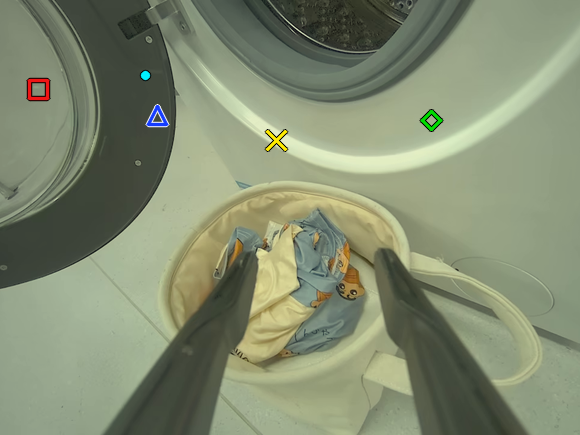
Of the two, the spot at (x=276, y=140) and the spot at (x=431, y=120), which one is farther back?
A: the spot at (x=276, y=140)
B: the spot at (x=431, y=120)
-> A
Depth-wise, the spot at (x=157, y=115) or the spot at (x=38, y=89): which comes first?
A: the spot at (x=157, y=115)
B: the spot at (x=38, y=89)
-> B
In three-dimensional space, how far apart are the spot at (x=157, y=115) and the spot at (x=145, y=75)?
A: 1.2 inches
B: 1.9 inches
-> B
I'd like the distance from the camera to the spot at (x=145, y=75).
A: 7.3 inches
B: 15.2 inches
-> B
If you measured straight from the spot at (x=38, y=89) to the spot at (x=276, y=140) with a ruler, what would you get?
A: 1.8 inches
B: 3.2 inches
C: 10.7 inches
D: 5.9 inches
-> C
